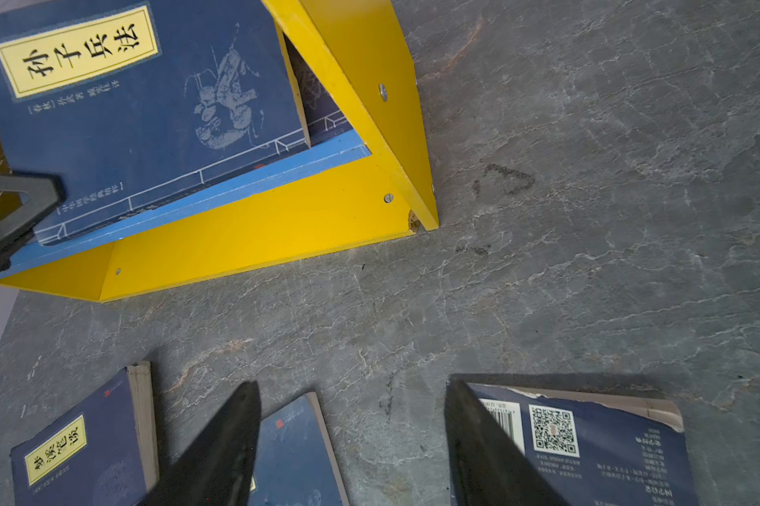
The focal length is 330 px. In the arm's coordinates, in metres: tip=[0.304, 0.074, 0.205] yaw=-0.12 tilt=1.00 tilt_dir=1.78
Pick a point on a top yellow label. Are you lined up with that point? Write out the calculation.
Top yellow label: pixel (50, 60)
Where the gripper would land if lowered vertically: (463, 390)
Offset right in the picture ≈ -0.179 m
Offset up in the picture ≈ 0.172 m
Picture right, in the arm's axes = (cos(yaw), sin(yaw)) = (cos(-0.12), sin(-0.12)) = (0.993, -0.120)
Picture up, in the arm's axes = (-sin(yaw), cos(yaw)) = (0.120, 0.993)
Move = offset right × picture right + offset up × picture up = -0.179 × (0.993, -0.120) + 0.172 × (0.120, 0.993) = (-0.157, 0.192) m
Goal = tip + move = (0.304, 0.074) + (-0.157, 0.192) = (0.147, 0.266) m
Distance to move = √((-0.157)² + 0.192²) = 0.248 m
Lined up (within 0.02 m)? 0.248 ≥ 0.02, so no
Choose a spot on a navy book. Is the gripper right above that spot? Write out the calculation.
Navy book: pixel (138, 80)
Where the gripper would land if lowered vertically: (463, 390)
Offset right in the picture ≈ -0.134 m
Offset up in the picture ≈ 0.162 m
Picture right, in the arm's axes = (cos(yaw), sin(yaw)) = (cos(-0.12), sin(-0.12)) = (0.993, -0.120)
Picture up, in the arm's axes = (-sin(yaw), cos(yaw)) = (0.120, 0.993)
Move = offset right × picture right + offset up × picture up = -0.134 × (0.993, -0.120) + 0.162 × (0.120, 0.993) = (-0.114, 0.177) m
Goal = tip + move = (0.304, 0.074) + (-0.114, 0.177) = (0.190, 0.251) m
Distance to move = √((-0.114)² + 0.177²) = 0.211 m
Lined up (within 0.02 m)? 0.211 ≥ 0.02, so no
